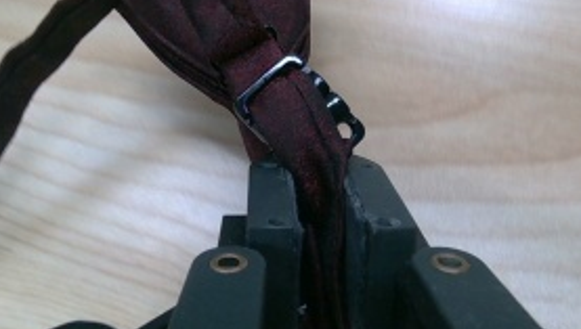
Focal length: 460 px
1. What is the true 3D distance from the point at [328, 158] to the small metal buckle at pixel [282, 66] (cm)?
2.3 cm
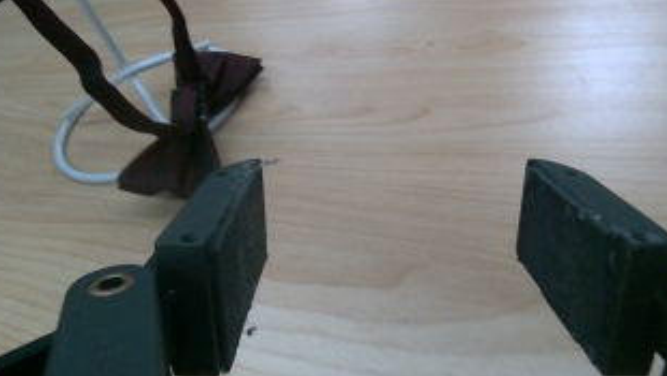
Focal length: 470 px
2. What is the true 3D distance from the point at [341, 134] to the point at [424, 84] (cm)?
5.8 cm
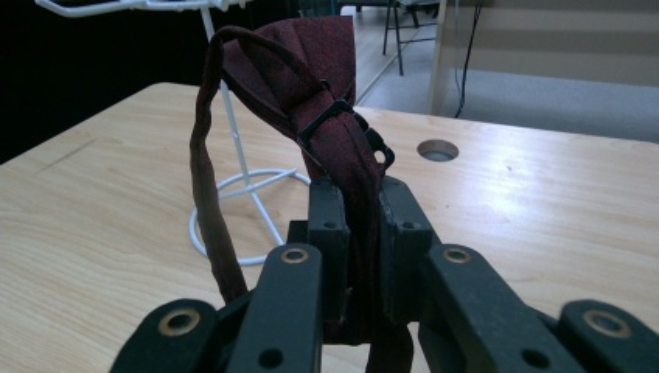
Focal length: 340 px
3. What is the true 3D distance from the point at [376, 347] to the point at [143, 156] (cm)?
45.2 cm
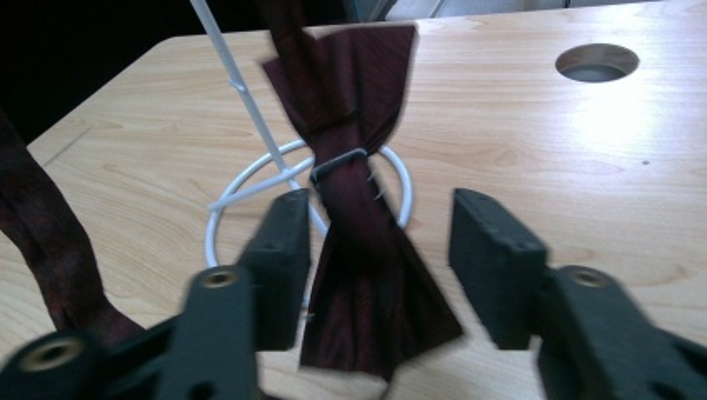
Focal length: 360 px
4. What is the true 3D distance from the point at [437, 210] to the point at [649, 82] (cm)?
16.3 cm
